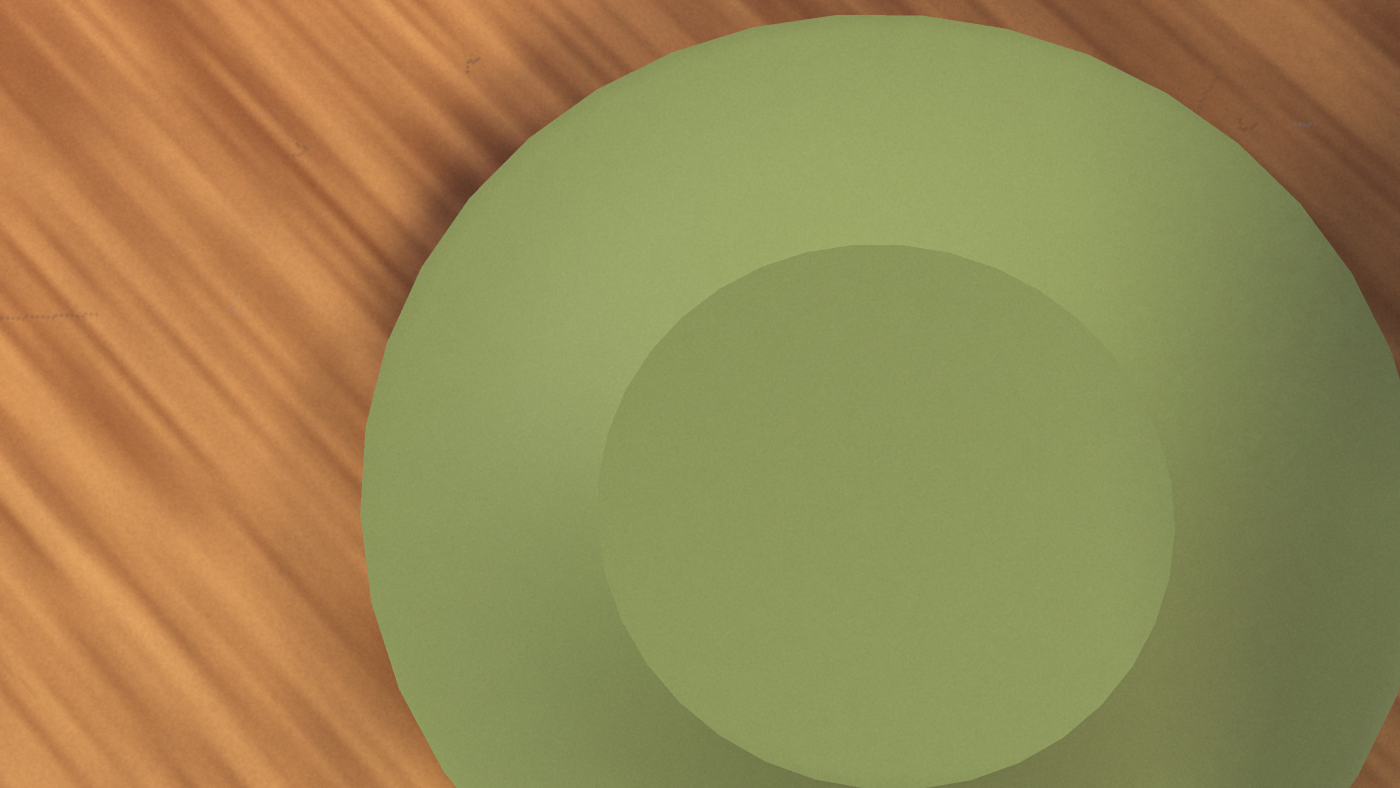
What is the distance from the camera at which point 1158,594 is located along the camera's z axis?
37.4 centimetres

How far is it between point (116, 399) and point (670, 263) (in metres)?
0.092

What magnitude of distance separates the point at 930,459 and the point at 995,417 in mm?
13

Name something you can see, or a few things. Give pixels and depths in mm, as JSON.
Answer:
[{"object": "plate", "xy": [886, 439], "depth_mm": 384}]

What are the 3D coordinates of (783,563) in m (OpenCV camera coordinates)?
(0.013, 0.026, 0.376)

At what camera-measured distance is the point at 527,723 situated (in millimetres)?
356

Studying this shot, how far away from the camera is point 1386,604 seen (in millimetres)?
360

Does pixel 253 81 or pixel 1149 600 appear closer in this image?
pixel 1149 600

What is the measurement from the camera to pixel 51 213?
40.3 cm

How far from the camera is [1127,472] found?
38.2 cm

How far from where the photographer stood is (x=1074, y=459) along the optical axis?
0.383 m

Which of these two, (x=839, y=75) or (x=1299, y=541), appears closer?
(x=1299, y=541)

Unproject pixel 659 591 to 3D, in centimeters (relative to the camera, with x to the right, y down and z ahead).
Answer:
(-0.6, 3.1, 37.4)

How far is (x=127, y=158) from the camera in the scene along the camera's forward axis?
1.334 ft

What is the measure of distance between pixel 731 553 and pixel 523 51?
9.9cm

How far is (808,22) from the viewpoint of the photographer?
0.397m

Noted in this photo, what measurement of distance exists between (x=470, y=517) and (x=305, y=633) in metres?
0.033

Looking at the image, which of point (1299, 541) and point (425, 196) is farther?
point (425, 196)
